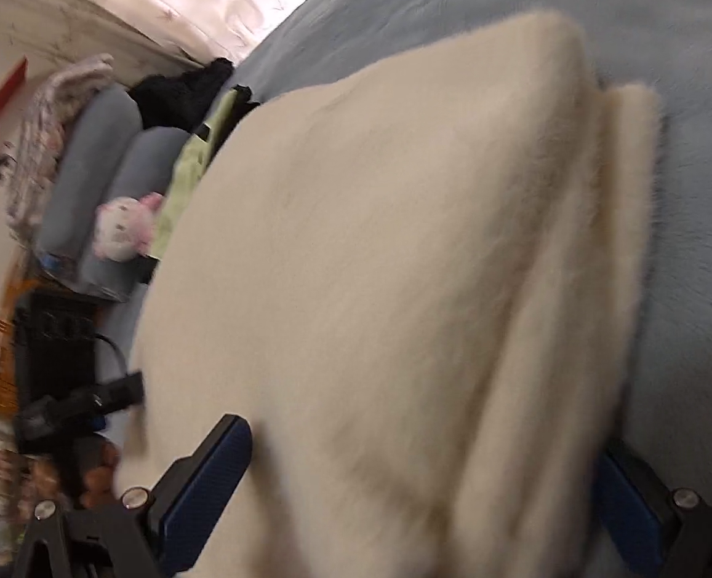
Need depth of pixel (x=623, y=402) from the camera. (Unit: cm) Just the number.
7.5

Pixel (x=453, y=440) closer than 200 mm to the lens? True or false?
True

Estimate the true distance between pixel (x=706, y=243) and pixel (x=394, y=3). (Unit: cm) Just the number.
41.1

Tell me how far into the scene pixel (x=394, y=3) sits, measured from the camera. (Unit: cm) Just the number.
33.4

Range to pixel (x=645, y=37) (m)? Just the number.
0.101

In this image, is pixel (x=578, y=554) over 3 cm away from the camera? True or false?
True

